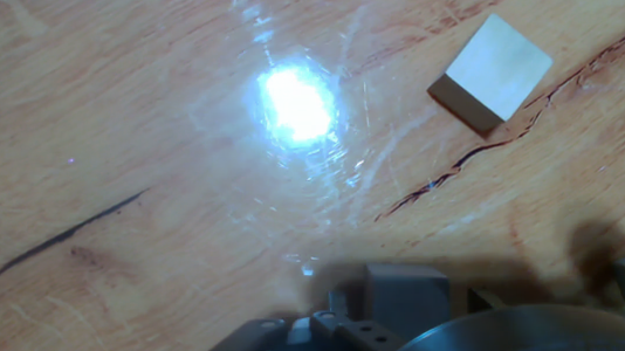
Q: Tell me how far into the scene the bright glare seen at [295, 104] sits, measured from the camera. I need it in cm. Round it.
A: 23 cm.
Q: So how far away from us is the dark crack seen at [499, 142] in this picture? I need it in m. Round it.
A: 0.23 m.
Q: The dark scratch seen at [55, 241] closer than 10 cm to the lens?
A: Nope.
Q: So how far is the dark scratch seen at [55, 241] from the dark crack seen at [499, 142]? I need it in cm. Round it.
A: 20 cm.
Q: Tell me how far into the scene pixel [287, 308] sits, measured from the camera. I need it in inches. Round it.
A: 9 in.
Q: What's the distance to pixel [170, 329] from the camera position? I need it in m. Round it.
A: 0.23 m.
